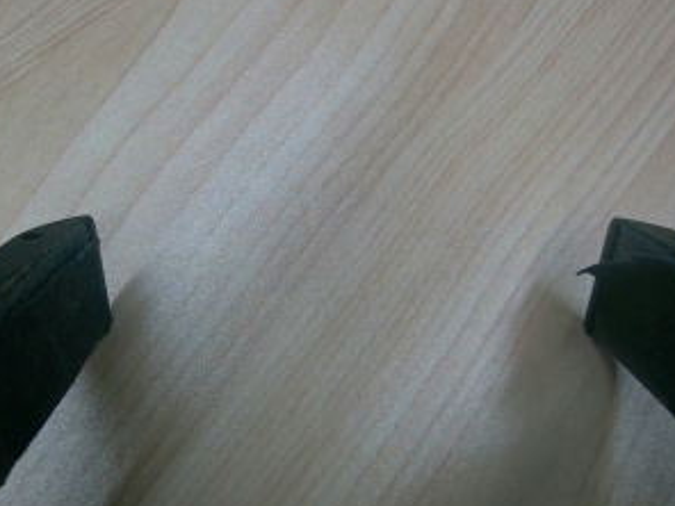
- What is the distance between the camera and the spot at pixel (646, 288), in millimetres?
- 77 mm
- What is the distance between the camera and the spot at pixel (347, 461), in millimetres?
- 87 mm
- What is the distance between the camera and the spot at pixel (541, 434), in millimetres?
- 91 mm
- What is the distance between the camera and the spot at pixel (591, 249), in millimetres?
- 105 mm
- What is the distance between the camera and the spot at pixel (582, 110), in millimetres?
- 118 mm
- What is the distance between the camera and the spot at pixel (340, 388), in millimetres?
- 92 mm
